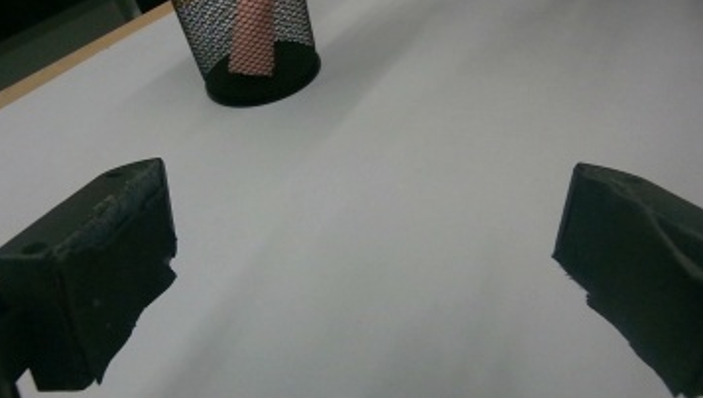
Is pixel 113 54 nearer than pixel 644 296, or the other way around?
pixel 644 296

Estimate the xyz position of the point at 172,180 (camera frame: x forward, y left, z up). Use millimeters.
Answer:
(232, 99, 10)

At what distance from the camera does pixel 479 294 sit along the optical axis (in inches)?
6.16

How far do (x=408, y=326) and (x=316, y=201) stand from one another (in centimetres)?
7.7

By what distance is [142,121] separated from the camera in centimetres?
28.3

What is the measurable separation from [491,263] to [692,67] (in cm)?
18.0

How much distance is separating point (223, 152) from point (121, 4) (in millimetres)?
1752

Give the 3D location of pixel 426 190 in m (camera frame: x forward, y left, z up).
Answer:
(0.199, -0.034, 0.004)

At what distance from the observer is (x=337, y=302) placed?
16.2 cm

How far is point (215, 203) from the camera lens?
0.698ft

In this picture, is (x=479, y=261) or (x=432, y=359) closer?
(x=432, y=359)

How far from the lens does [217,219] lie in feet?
0.672

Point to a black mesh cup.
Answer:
(245,28)

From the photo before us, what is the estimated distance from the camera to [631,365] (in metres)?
0.132

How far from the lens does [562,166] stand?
7.80 inches

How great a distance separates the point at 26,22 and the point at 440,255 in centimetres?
180.3

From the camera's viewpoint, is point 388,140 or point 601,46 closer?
point 388,140

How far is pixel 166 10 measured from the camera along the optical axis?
505 millimetres
